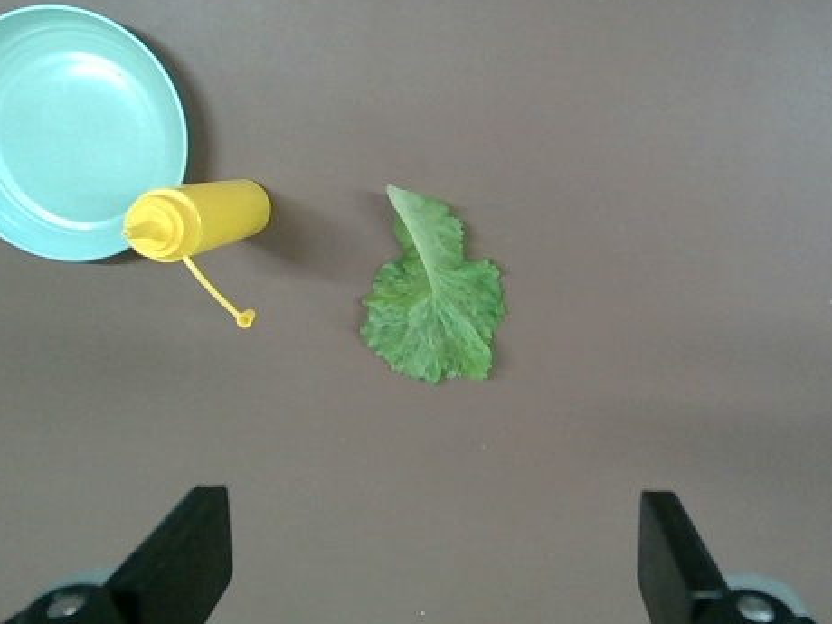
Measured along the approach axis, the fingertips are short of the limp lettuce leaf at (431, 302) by 39.9 cm.
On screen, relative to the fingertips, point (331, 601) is lower.
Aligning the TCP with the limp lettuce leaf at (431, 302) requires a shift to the left.
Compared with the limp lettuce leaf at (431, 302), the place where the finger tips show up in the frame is lower.
